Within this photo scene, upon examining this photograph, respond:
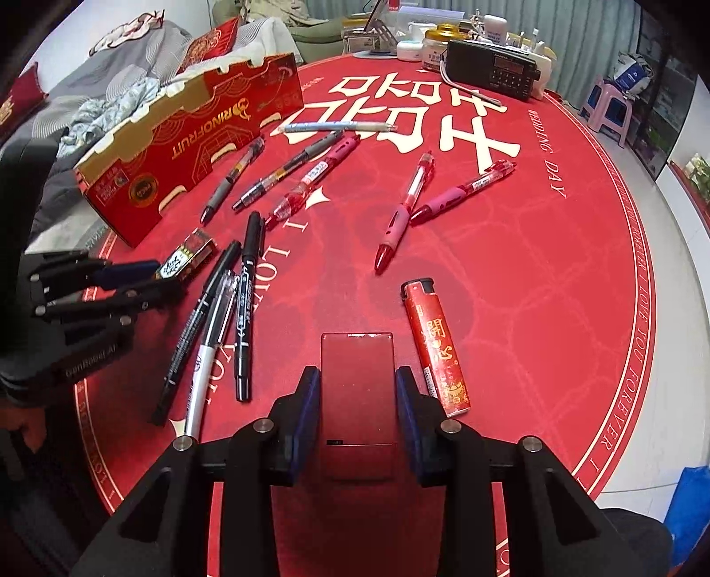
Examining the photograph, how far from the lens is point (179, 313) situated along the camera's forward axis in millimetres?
168

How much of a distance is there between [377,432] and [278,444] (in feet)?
0.163

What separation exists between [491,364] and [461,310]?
3.6 centimetres

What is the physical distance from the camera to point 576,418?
0.368 ft

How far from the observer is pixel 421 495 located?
4.24 inches

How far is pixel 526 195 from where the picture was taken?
0.194m

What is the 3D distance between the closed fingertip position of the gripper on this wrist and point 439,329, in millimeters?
48

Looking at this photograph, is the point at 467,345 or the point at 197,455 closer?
the point at 197,455

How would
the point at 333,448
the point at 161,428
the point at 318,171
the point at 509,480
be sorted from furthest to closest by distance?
the point at 318,171 > the point at 161,428 > the point at 333,448 > the point at 509,480

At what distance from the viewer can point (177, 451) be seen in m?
0.057

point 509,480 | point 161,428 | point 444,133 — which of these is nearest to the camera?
point 509,480

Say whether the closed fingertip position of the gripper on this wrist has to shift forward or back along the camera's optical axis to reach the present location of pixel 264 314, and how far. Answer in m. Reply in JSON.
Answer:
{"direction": "forward", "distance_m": 0.032}

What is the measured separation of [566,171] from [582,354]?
22.0 cm

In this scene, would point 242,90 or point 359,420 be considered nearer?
point 359,420

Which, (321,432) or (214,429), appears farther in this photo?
(214,429)

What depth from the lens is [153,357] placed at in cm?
15.3

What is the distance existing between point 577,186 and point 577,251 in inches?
4.31

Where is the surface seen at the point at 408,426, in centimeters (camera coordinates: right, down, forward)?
(1.6, 4.0, 8.2)

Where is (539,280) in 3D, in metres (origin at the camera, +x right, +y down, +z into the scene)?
(0.123, -0.015, 0.156)

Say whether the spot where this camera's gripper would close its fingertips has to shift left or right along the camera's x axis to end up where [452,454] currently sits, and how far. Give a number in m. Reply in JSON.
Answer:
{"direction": "right", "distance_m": 0.025}

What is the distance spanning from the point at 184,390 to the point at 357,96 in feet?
1.345

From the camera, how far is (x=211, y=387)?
141 mm

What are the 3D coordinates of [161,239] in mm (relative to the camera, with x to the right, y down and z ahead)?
(-188, -61, 208)

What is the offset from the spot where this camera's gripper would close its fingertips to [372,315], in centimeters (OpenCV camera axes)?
(0.7, -2.9, 2.6)

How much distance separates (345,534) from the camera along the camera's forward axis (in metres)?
0.100

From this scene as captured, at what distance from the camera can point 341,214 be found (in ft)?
0.637

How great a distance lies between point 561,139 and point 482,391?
1.224ft
